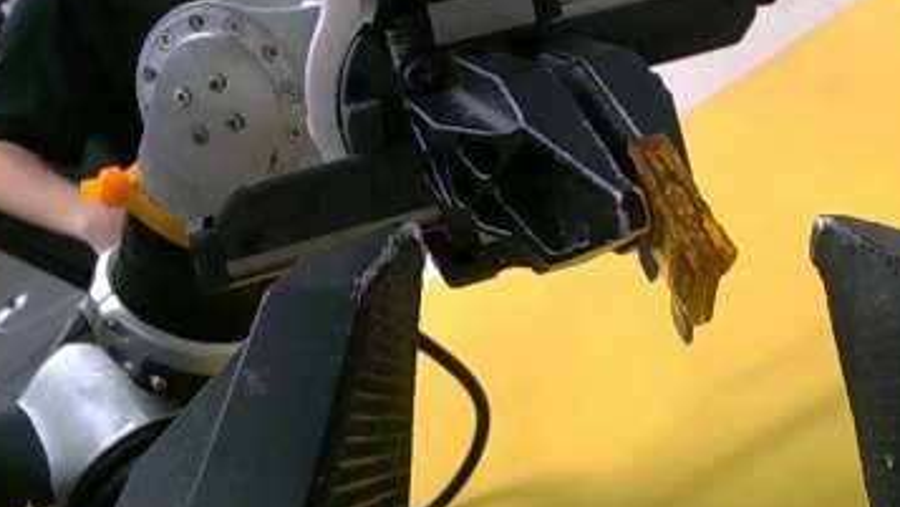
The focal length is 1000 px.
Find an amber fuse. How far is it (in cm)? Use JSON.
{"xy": [681, 238], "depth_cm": 10.9}
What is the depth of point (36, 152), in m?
0.990
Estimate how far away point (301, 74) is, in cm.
25.2
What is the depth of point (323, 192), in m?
0.169
